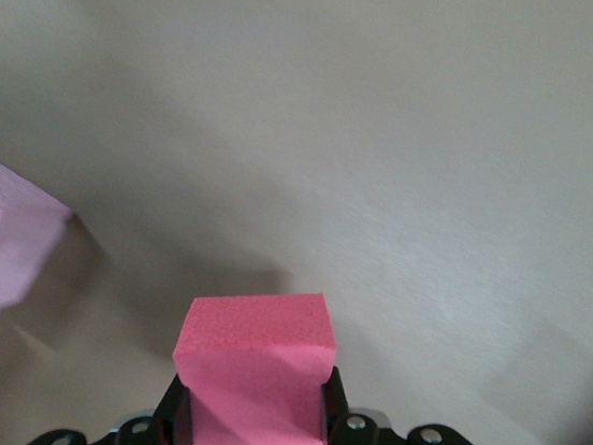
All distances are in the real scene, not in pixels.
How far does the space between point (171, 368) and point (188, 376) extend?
0.119 m

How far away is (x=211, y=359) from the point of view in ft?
0.437

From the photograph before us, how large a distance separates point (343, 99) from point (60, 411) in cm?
24.8

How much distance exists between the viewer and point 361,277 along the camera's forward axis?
243 mm

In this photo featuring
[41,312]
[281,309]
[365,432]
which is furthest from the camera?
[41,312]

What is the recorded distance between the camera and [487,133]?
0.244 metres

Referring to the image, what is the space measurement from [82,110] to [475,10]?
0.766 ft

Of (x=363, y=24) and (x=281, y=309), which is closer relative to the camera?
(x=281, y=309)

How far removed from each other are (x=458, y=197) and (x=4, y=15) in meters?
0.281

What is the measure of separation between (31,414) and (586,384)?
0.331 m

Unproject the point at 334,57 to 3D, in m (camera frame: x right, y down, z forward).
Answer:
(0.022, -0.094, 0.241)

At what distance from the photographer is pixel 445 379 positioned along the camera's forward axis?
245 millimetres

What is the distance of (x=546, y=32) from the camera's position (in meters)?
0.244

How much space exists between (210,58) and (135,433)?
200 millimetres

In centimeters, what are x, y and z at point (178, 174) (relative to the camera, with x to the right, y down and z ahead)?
(-6.8, -2.8, 24.0)

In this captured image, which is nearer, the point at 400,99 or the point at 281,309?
the point at 281,309

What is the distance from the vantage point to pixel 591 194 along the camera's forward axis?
246 mm

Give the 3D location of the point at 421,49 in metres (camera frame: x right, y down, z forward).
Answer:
(0.072, -0.099, 0.242)

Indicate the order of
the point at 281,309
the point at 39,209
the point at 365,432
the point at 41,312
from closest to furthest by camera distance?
the point at 365,432
the point at 281,309
the point at 39,209
the point at 41,312

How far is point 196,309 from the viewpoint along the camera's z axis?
0.163 metres

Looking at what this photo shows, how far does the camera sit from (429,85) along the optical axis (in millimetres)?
242

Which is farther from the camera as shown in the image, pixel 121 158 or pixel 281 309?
pixel 121 158

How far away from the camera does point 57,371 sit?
23.9 cm
